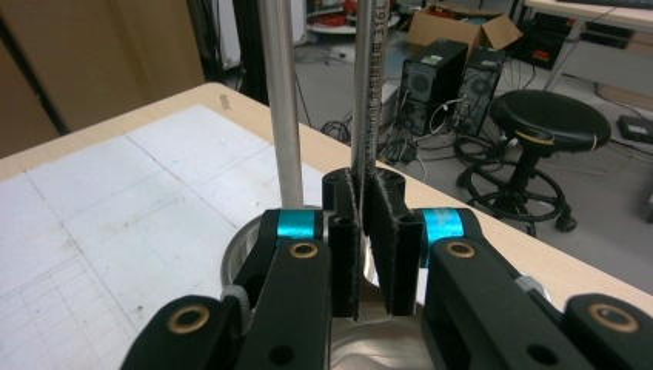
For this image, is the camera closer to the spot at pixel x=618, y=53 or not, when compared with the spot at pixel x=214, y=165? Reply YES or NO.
NO
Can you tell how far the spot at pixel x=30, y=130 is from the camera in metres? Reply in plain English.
Somewhere near 1.47 m.
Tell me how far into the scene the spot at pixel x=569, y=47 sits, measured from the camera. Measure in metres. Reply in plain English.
1.42 m, roughly.
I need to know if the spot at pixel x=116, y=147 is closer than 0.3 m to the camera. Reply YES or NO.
NO
